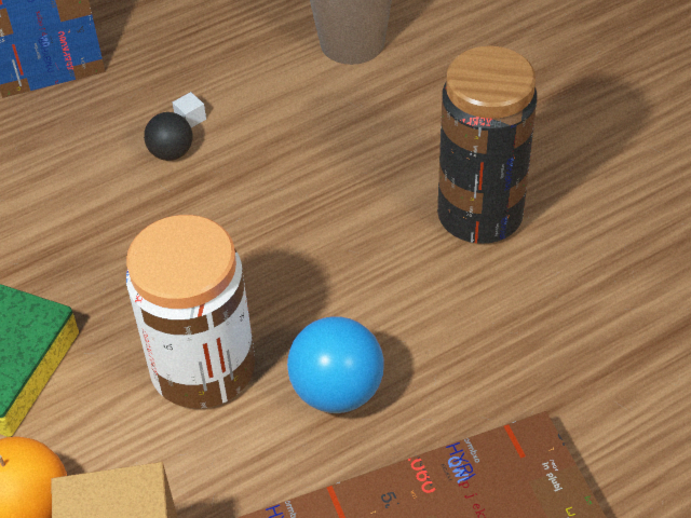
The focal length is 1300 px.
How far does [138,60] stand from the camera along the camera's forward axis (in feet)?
3.778

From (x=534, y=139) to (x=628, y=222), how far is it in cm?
11.2

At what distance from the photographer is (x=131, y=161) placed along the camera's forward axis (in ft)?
3.524

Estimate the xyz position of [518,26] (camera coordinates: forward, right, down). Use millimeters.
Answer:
(1166, 155, -208)

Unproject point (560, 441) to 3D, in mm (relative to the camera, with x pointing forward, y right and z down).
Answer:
(875, 145, 123)

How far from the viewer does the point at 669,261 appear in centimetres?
99.1

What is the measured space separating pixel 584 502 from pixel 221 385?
0.841 ft

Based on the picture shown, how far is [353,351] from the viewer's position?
0.870 meters

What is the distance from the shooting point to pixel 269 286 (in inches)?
38.85

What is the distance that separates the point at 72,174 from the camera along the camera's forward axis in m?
1.067

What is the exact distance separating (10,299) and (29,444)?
5.78 inches

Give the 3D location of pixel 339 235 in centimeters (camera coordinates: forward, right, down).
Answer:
(101.7, -0.5, -1.8)

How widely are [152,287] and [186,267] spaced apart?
26 mm

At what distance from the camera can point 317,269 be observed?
3.268 feet

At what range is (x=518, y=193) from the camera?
0.972m

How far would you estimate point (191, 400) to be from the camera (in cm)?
90.5

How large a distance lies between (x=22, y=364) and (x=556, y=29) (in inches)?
22.04

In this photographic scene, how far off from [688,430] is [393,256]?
0.835 ft

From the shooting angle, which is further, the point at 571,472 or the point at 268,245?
the point at 268,245
